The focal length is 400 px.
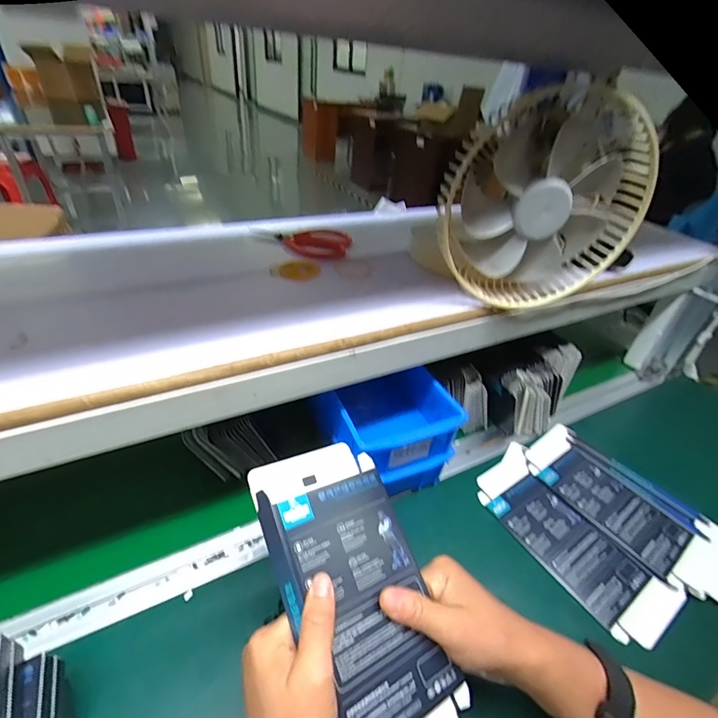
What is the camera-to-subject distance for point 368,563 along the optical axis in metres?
0.306

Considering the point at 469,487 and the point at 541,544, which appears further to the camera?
the point at 469,487

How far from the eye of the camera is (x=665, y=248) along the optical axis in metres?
0.722

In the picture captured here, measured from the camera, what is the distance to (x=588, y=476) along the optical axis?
21.42 inches

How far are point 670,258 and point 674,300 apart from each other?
0.439 ft

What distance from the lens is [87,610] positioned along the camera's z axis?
380 millimetres

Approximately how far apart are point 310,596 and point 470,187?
1.204ft

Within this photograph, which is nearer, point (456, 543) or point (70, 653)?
point (70, 653)

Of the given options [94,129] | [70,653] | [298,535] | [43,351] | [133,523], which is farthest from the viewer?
[94,129]

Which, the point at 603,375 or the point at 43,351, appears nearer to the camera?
the point at 43,351

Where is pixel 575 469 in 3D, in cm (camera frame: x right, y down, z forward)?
(29.7, 15.1, 55.2)

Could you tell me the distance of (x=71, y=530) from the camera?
70.9 cm

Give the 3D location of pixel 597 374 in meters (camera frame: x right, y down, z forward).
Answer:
(0.495, 0.033, 0.834)

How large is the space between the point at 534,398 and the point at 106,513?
771mm

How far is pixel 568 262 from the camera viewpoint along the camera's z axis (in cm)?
45.2

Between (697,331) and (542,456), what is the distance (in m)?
0.413

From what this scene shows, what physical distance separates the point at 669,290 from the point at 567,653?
1.857 feet

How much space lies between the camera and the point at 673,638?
0.402m

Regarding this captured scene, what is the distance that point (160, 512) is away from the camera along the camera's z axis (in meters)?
0.793

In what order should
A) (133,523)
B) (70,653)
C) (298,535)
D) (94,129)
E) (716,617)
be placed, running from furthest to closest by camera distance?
(94,129), (133,523), (716,617), (70,653), (298,535)

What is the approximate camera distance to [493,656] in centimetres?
28.0

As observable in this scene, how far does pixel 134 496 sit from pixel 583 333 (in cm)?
97.7

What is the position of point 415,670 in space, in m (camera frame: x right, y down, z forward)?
(0.039, 0.218, 0.282)
